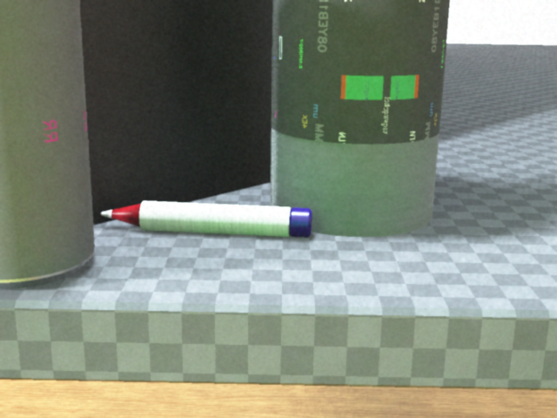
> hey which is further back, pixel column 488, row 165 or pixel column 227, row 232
pixel column 488, row 165
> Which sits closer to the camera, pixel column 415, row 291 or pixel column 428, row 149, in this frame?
pixel column 415, row 291
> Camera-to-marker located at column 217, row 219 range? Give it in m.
0.302
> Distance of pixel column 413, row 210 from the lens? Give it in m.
0.314
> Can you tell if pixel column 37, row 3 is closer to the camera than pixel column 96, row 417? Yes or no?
Yes
